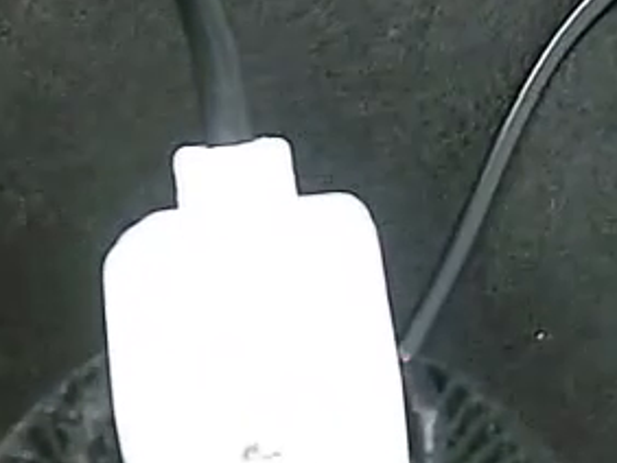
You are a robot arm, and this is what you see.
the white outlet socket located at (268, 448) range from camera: 103 mm
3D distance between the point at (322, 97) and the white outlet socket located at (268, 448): 98 mm
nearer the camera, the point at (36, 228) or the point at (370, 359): The point at (370, 359)
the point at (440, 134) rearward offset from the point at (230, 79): 70 mm
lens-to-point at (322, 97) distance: 188 mm
